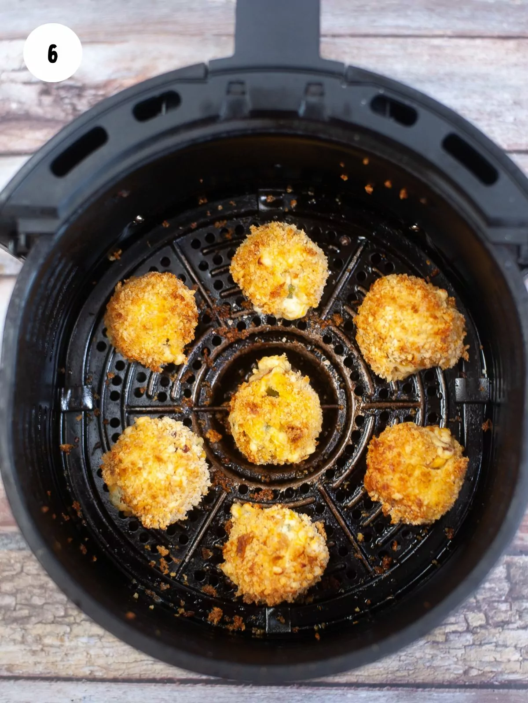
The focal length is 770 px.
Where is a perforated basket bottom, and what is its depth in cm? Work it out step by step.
Location: (212, 383)
Edge pixels: (251, 197), (282, 636)
Apparent span = √((282 - 251)² + (636 - 197)²) = 440 px
True span ≈ 19.4 cm
Distance = focal length · true span / apparent span = 770 · 19.4 / 440 = 33.9 cm
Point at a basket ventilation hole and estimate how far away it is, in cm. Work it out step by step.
Location: (79, 151)
Edge pixels: (52, 173), (105, 130)
Apparent span = √((105 - 52)² + (173 - 130)²) = 68 px
True span ≈ 2.5 cm
Distance = focal length · true span / apparent span = 770 · 2.5 / 68 = 28.3 cm
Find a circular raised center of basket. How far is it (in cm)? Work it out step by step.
Location: (241, 369)
Edge pixels: (211, 463), (328, 345)
Apparent span = √((328 - 211)² + (463 - 345)²) = 166 px
True span ≈ 7.4 cm
Distance = focal length · true span / apparent span = 770 · 7.4 / 166 = 34.3 cm
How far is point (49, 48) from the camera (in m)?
0.349
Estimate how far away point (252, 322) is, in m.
0.341
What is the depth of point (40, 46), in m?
0.349
